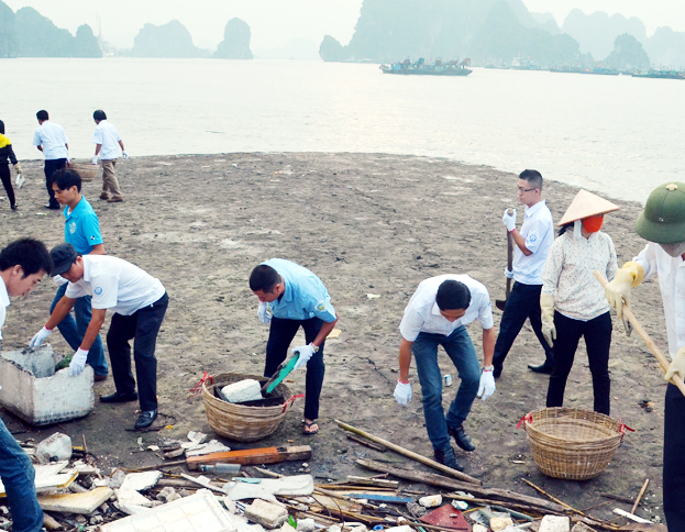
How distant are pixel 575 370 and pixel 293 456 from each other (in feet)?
11.3

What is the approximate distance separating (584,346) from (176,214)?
28.2 ft

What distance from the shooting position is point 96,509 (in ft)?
14.9

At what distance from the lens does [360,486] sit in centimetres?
504

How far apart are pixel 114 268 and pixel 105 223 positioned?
7914 mm

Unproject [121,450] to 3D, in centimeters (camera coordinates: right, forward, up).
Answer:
(-176, 545, -146)

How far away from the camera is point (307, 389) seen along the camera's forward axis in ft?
19.0

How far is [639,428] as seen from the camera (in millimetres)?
6007

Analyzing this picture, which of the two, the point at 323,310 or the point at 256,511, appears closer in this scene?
the point at 256,511

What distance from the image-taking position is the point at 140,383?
18.9 ft

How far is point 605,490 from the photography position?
504cm

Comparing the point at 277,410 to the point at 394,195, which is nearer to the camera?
the point at 277,410

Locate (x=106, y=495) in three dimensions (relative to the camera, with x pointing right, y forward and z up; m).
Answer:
(-1.59, 4.62, -1.55)

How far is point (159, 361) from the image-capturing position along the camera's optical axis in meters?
7.16

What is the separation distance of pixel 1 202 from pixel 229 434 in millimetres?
10818

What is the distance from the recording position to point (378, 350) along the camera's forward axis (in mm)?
7650

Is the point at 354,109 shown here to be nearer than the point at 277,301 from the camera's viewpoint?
No

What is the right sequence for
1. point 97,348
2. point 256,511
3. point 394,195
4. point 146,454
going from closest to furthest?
point 256,511 → point 146,454 → point 97,348 → point 394,195

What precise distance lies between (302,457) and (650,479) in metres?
2.71

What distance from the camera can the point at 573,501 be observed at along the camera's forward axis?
4908mm

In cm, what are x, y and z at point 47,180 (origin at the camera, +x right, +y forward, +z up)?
(-597, 1415, 172)

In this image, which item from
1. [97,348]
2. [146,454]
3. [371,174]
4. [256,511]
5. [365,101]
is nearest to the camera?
[256,511]

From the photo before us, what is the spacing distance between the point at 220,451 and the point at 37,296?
457 cm
